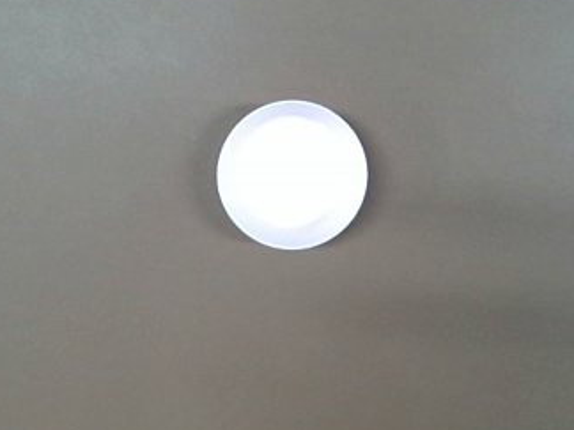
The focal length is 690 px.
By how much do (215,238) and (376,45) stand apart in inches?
8.44

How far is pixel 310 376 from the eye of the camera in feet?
2.035

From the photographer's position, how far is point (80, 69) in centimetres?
58.3

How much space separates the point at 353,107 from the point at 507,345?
253mm

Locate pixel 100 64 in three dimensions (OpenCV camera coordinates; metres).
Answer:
(-0.159, -0.128, 0.583)

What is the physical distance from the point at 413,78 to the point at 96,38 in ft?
0.885

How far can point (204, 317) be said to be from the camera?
613 mm

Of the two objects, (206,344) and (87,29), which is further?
(206,344)

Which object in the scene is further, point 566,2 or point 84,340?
point 84,340

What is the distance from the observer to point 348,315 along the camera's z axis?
24.12 inches

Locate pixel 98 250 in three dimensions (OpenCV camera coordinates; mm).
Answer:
(-168, 32, 605)

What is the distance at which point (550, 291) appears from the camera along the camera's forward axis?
60.8cm

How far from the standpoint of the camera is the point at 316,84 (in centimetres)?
58.6

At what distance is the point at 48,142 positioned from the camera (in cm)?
59.2

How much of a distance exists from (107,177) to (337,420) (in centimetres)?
30.1

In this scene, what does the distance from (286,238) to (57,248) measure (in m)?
0.206

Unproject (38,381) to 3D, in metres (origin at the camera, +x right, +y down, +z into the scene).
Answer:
(-0.230, 0.154, 0.621)

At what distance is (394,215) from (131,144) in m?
0.235

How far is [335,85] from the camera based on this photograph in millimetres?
586

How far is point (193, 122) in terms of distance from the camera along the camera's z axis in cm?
59.0
